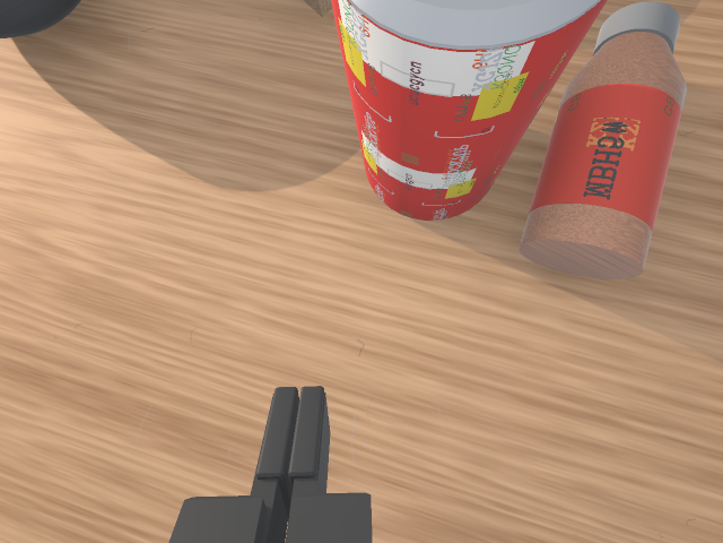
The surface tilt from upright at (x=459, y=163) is 0°.
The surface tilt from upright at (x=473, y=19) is 45°.
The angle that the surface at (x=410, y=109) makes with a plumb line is 0°.
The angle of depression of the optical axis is 79°.
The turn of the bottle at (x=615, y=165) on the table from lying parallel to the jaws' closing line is 70°.
